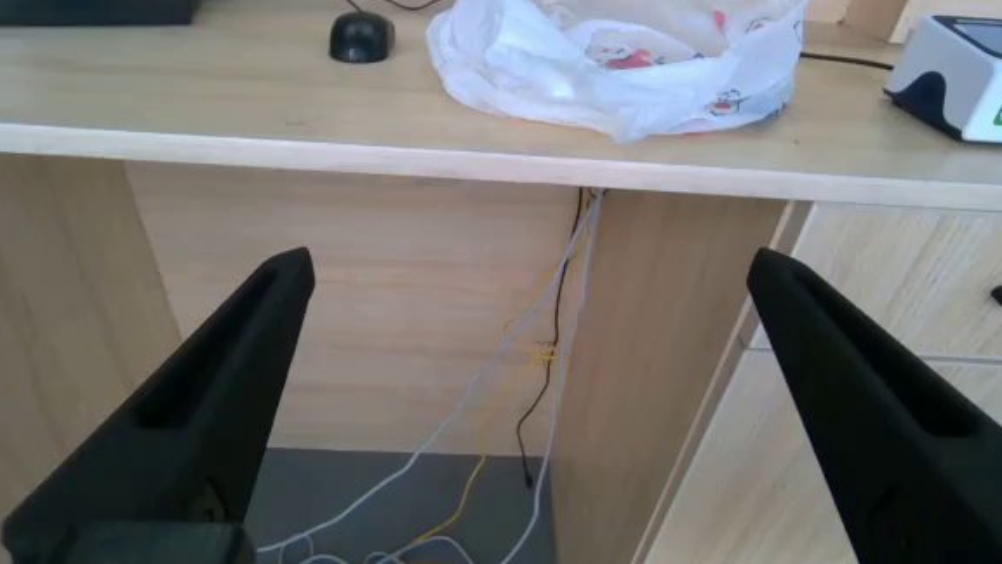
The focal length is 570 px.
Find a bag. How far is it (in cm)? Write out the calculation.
Pixel: (630, 51)
Edge pixels: (430, 53), (799, 53)
Size in the image = 799 - 430 = 369 px
Physical size ~ 27.8 cm
Distance from the camera = focal length * physical size / size in the image = 570 * 27.8 / 369 = 42.9 cm
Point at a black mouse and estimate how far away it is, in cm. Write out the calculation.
Pixel: (360, 44)
Edge pixels: (331, 36), (394, 36)
Size in the image = 394 - 331 = 63 px
Physical size ~ 5.2 cm
Distance from the camera = focal length * physical size / size in the image = 570 * 5.2 / 63 = 47.0 cm
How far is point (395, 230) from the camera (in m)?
0.876
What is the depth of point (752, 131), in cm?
41.7
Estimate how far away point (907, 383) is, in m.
0.092
